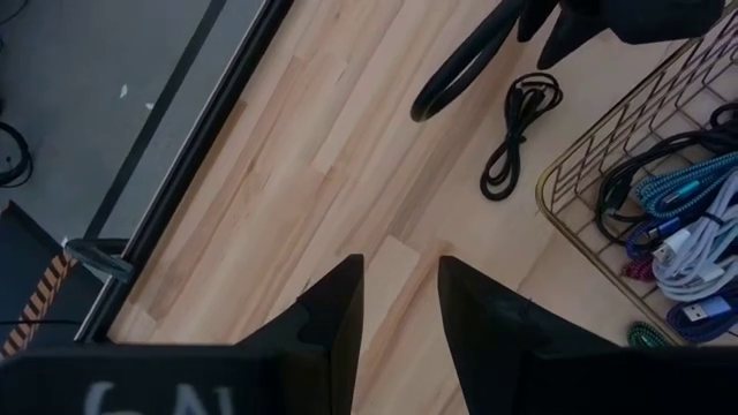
which of the point at (623, 81) and the point at (127, 204) does the camera see from farther away point at (127, 204)
which of the point at (29, 151) and the point at (445, 241) does the camera see from farther away point at (29, 151)
which of the point at (394, 141) and the point at (24, 265) does the camera see from farther away point at (24, 265)
I'd like the distance from the camera to the point at (540, 161). I need it in cm. Leave out the unit. 36.5
Work out how far the point at (394, 141) is from the point at (445, 241). I need it in cm. Leave out the unit. 12.1
